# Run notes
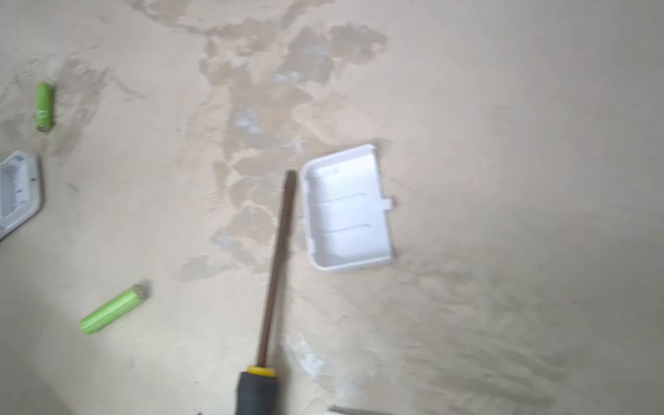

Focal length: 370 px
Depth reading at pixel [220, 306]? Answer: 192 mm
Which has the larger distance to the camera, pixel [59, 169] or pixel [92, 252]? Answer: Pixel [59, 169]
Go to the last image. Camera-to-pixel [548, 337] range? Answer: 154 mm
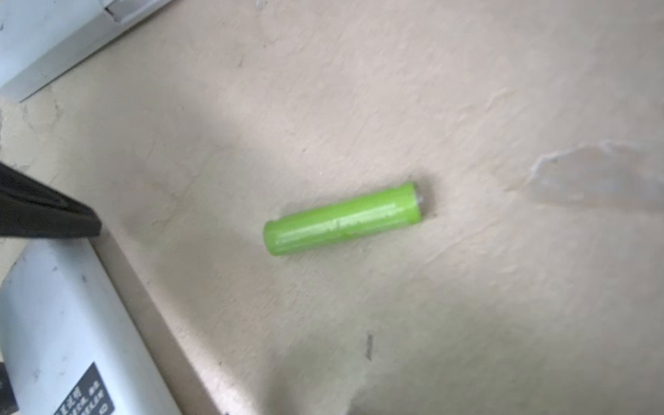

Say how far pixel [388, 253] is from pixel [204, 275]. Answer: 63 mm
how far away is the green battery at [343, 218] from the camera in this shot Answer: 99 mm
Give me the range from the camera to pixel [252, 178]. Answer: 123 mm
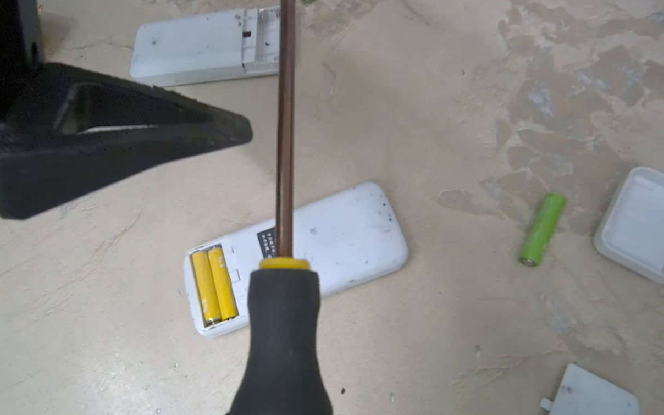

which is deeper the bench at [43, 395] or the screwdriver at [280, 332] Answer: The bench
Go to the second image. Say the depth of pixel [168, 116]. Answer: 143 mm
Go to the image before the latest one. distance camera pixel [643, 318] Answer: 83 mm
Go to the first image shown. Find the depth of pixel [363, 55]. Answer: 222 mm
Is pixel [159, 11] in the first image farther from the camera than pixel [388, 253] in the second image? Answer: Yes
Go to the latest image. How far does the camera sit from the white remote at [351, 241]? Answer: 223 mm
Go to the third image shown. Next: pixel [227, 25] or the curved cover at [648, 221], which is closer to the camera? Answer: The curved cover at [648, 221]
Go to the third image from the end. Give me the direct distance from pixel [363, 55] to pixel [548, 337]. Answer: 159 mm
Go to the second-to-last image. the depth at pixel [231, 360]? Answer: 111 mm
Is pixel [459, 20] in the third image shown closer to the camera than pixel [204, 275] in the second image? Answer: No
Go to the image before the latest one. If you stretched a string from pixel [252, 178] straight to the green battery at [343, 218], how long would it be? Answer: 40 mm
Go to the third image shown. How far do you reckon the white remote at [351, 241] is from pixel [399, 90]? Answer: 121 mm
